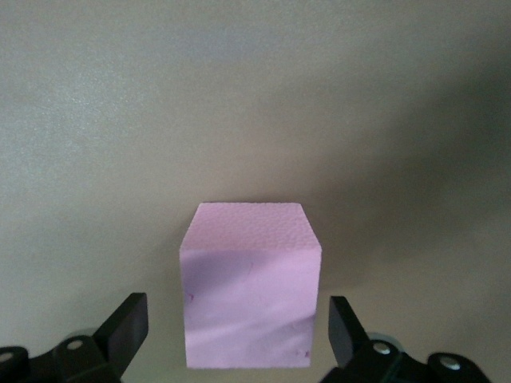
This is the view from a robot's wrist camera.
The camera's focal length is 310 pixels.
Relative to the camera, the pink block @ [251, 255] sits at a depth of 5 inches.
